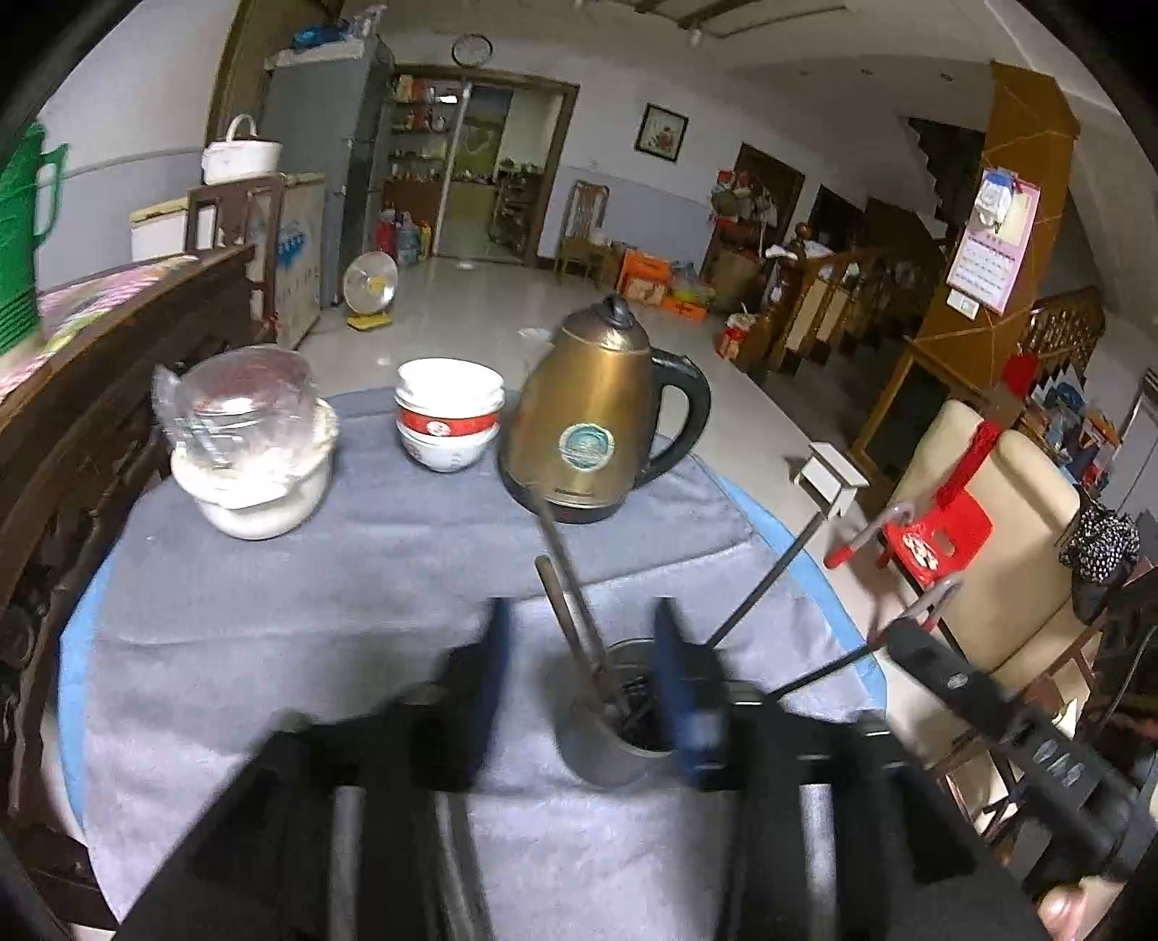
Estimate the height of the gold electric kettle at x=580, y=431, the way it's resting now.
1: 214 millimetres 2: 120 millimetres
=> 1
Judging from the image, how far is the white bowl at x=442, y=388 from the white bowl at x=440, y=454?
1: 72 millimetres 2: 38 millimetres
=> 1
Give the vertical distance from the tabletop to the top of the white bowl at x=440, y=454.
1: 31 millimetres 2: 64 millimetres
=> 2
